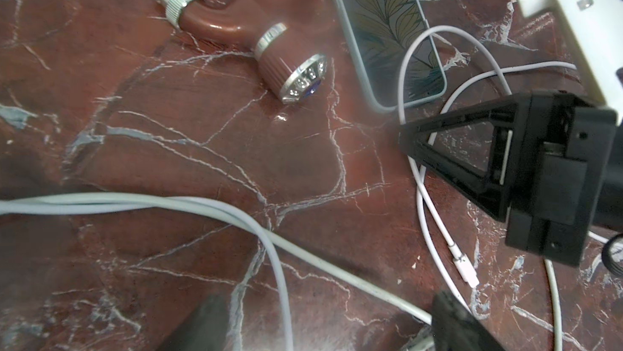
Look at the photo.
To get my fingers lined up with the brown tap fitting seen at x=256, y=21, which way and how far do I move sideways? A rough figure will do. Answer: Left by 4cm.
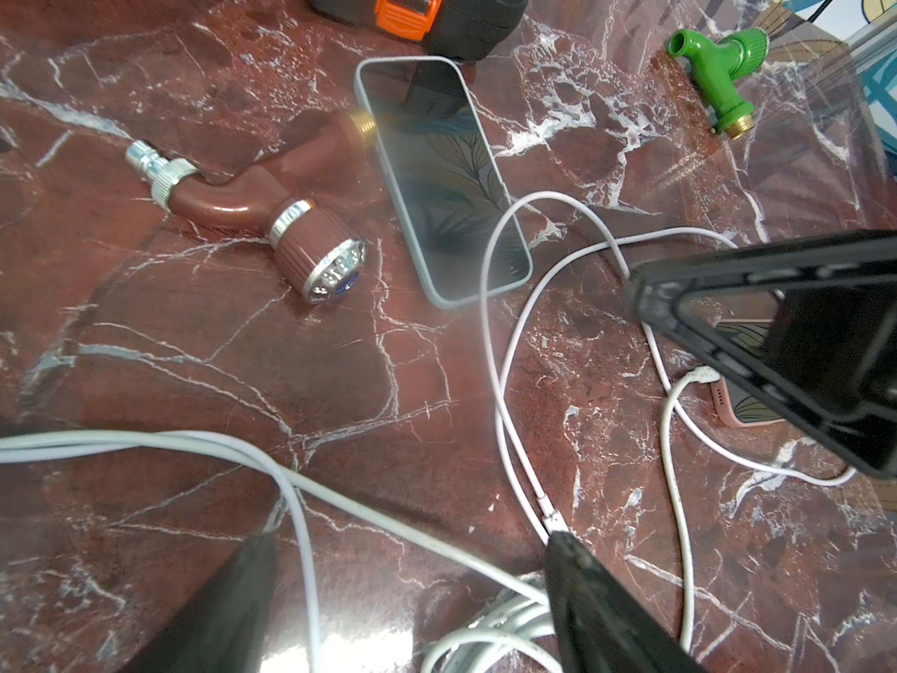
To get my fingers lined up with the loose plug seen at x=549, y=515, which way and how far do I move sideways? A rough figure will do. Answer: Right by 8cm.
